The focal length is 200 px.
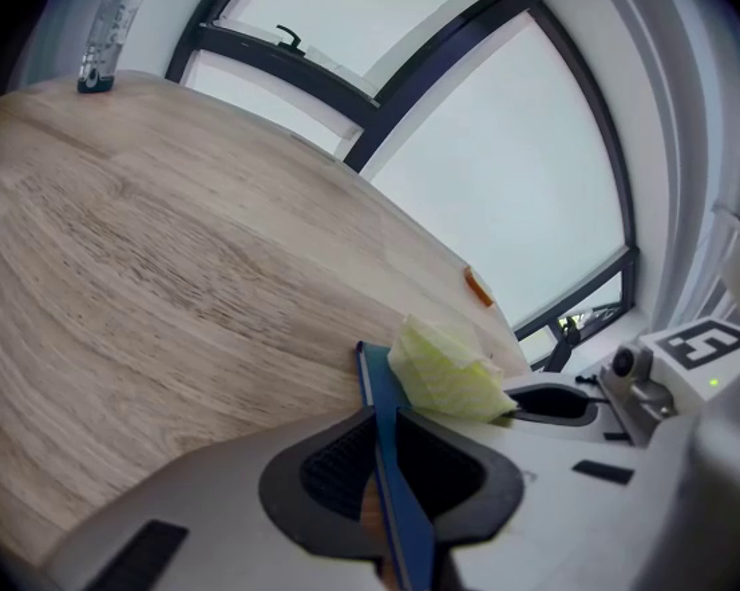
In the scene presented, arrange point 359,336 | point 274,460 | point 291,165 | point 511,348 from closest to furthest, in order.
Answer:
point 274,460, point 359,336, point 291,165, point 511,348

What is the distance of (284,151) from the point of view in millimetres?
289

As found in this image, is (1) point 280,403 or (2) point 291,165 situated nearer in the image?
(1) point 280,403

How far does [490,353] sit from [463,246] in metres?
0.850

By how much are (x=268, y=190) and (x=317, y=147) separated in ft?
1.185

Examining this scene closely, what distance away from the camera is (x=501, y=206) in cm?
83.4

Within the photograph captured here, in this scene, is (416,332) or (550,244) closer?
(416,332)

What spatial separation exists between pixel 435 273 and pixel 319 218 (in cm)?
21.7

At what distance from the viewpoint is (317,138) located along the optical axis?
2.242ft

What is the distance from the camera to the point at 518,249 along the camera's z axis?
975 millimetres

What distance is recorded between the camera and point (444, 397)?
0.317 ft

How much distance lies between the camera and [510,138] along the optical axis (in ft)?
2.061

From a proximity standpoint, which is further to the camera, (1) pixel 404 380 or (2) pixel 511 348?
(2) pixel 511 348

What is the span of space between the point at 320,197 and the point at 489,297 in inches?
16.93

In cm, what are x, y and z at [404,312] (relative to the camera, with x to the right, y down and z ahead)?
(3.5, 1.7, 20.1)

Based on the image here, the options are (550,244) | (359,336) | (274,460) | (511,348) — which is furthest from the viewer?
(550,244)

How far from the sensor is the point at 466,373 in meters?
0.092

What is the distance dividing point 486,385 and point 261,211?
211 mm

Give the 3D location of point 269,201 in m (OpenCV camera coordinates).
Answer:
(-0.099, -0.093, 0.180)

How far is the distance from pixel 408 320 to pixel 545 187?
1.176m

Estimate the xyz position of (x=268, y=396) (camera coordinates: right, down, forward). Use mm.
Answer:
(-49, 47, 84)

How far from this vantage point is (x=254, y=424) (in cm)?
7.2

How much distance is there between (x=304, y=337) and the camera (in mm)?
117
